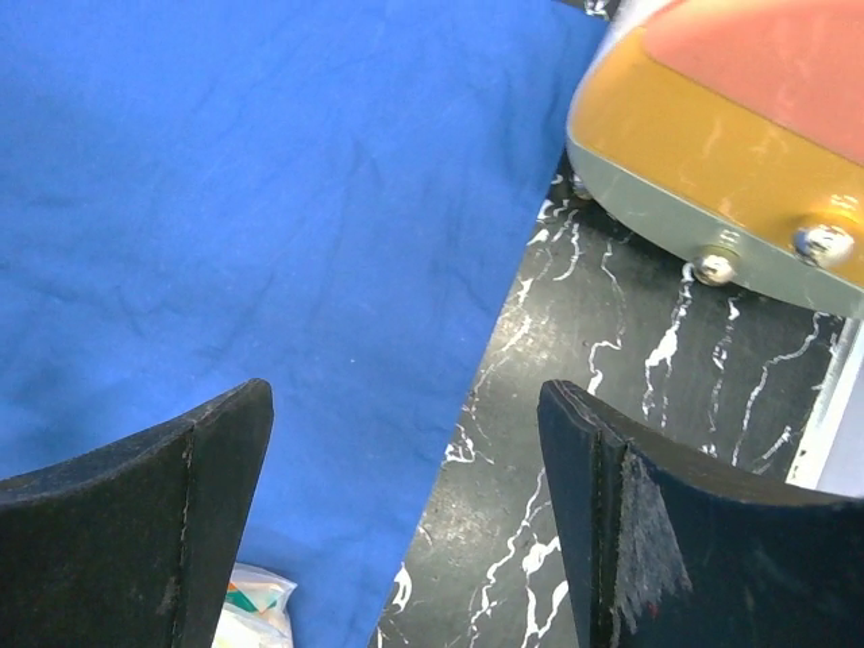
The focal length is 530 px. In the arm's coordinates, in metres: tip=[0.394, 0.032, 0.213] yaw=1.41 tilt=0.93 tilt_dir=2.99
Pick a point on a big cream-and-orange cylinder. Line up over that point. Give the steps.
Big cream-and-orange cylinder: at (731, 147)
Going straight down, the gripper lands at: (413, 371)
Gap right in the picture ≈ 0.121 m
Gap up in the picture ≈ 0.089 m
Picture right, in the arm's axes = (cos(yaw), sin(yaw)) = (cos(1.41), sin(1.41)) = (0.160, 0.987)
Picture up, in the arm's axes = (-sin(yaw), cos(yaw)) = (-0.987, 0.160)
Move = gap right · picture right + gap up · picture up = 0.121 · (0.160, 0.987) + 0.089 · (-0.987, 0.160) = (-0.068, 0.134) m
Goal = tip + move = (0.394, 0.032) + (-0.068, 0.134) = (0.326, 0.166) m
Distance to move = √((-0.068)² + 0.134²) = 0.150 m
Lined up to begin with (within 0.02 m)? 0.150 ≥ 0.02, so no
